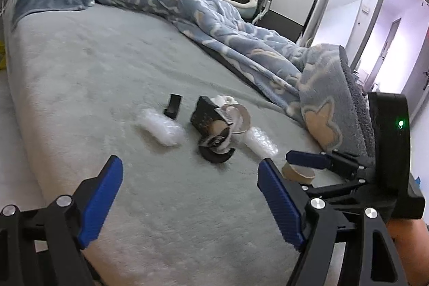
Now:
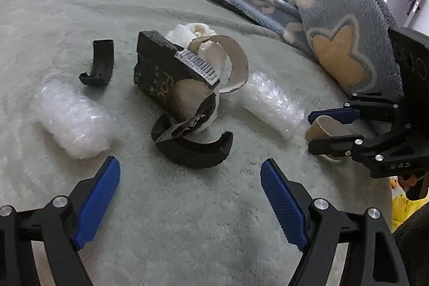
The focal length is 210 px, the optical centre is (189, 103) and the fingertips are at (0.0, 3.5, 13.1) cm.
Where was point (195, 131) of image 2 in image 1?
[217, 148]
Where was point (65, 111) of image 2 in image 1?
[161, 122]
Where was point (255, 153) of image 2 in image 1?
[247, 166]
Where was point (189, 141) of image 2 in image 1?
[213, 152]
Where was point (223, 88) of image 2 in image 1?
[235, 131]
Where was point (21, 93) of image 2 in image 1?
[123, 109]
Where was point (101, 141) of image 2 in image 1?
[175, 140]
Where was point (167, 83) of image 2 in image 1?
[209, 121]
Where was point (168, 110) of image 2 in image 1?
[205, 135]
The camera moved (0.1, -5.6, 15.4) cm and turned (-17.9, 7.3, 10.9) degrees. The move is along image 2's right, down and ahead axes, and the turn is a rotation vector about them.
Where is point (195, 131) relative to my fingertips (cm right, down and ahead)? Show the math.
Same point in image 1: (217, 148)
Lens distortion: small
With the camera's turn undone = (217, 148) rotated by (17.9, -7.3, -10.9) degrees = (191, 78)
Parallax in y = 78 - 131 = -53 px
Pixels from centre = 78 - 103 = -25 px
Depth = (focal length * move down - pixels from centre * move ahead) / parallax = (210 * (-5.6) - (-25) * 15.4) / (-53) = (-1176 - (-385)) / (-53) = -791 / (-53) = 14.9 cm
Right of the camera = (x - centre x) * depth / focal length = (195 - 189) * 14.9 / 210 = 0.4 cm
Down from the camera = (y - centre y) * depth / focal length = (131 - 103) * 14.9 / 210 = 2.0 cm
Offset = (right, down, depth) - fingertips = (0.4, 2.0, 14.9) - (0.0, 3.5, 13.1) = (0.4, -1.5, 1.8) cm
Would the fingertips close on that exact spot? no
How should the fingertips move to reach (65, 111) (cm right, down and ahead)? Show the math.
Same point in image 1: (161, 122)
Lens distortion: too large to triangulate
Depth ≈ 11.2 cm
Right of the camera ≈ -7.5 cm
Down from the camera ≈ 0.4 cm
Offset = (right, down, depth) - fingertips = (-7.5, 0.4, 11.2) - (0.0, 3.5, 13.1) = (-7.5, -3.1, -1.9) cm
Would the fingertips close on that exact spot? no
